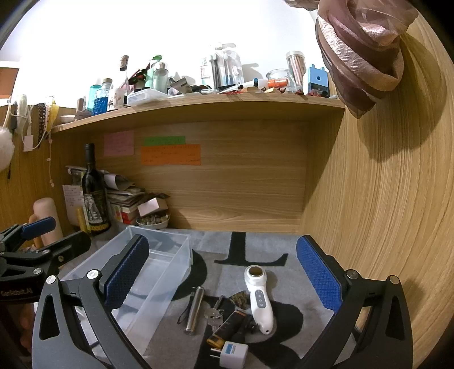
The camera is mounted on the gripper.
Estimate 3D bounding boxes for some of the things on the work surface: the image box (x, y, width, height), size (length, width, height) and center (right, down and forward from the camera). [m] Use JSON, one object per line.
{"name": "white handheld beauty device", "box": [245, 265, 29, 70], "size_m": [0.132, 0.036, 0.032], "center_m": [0.053, 0.191, 0.245]}

